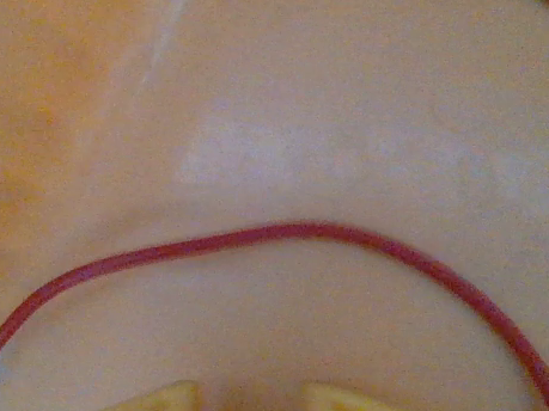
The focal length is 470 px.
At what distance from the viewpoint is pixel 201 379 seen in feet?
0.32

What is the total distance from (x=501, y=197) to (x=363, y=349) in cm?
4.0

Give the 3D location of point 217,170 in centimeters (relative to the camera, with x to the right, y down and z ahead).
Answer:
(-1.2, -0.7, 10.0)

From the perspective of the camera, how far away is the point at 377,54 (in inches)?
3.82

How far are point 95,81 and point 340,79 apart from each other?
2.00 inches

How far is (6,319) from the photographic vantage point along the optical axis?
10.2cm

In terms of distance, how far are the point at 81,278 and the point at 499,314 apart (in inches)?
3.40

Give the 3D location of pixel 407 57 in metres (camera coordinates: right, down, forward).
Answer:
(0.026, -0.029, 0.096)

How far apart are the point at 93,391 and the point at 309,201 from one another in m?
0.06

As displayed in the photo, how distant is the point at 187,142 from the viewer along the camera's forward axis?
0.10m

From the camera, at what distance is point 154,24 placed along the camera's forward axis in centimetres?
10.0

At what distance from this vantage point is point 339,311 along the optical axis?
0.316ft

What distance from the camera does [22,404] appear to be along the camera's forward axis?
0.338 feet

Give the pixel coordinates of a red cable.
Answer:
[284,228]

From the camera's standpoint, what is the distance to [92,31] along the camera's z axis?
92 millimetres
